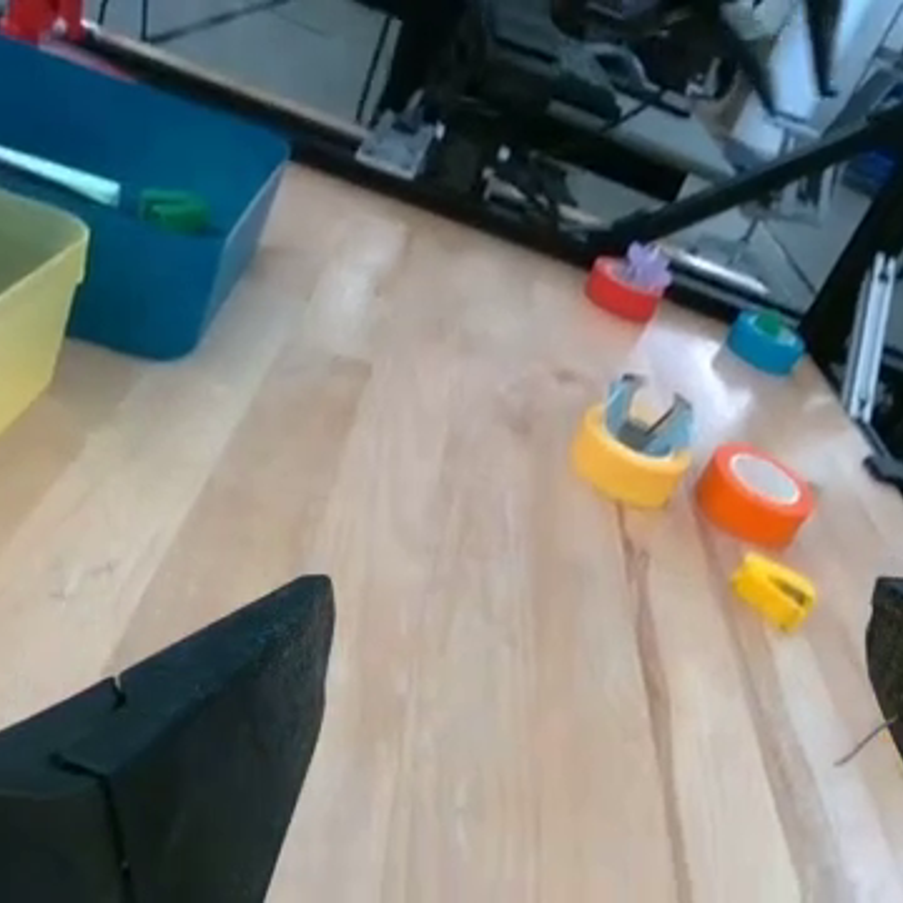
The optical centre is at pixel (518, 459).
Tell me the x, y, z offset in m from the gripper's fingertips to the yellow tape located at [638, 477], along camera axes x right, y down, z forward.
[0.052, -0.010, 0.310]
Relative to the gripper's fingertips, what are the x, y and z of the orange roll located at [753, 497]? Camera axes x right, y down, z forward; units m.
[0.115, 0.001, 0.324]
